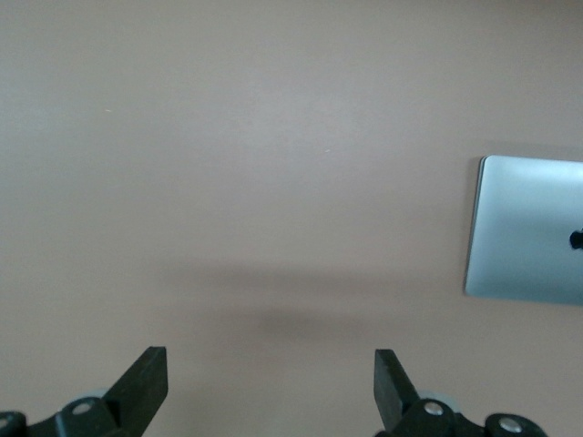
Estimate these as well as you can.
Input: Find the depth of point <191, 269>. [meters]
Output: around 0.534 meters
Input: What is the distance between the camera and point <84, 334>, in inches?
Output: around 21.5 inches
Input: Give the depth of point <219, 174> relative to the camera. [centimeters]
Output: around 52.0 centimeters
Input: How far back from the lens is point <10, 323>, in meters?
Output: around 0.547 meters
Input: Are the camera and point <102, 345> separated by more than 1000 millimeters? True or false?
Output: false
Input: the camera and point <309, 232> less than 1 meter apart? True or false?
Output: true
